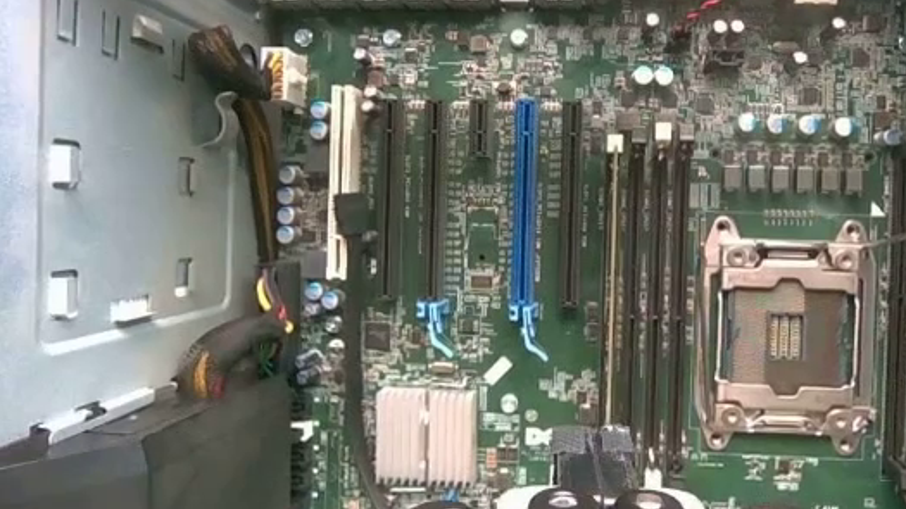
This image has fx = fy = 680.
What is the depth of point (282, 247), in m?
0.31
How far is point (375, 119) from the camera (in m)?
0.31
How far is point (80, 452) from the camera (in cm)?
18.5
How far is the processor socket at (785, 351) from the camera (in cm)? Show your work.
Actual size: about 8.3 cm
Endpoints: (785, 242), (785, 433)
Size in pixels = 433 - 242 = 191 px
Distance = focal length * actual size / size in pixels = 680 * 8.3 / 191 = 29.5 cm
